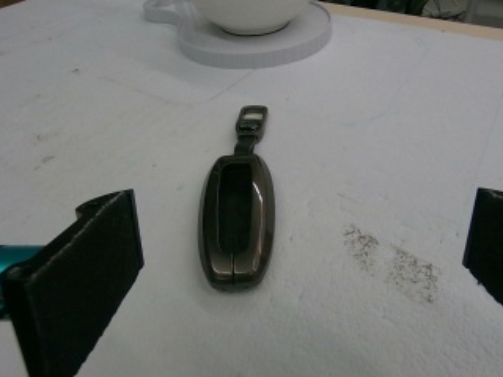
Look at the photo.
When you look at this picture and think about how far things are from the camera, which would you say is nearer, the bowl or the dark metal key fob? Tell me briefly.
Closer: the dark metal key fob
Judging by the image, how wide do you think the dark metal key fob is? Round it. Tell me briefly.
Just about 4 centimeters.
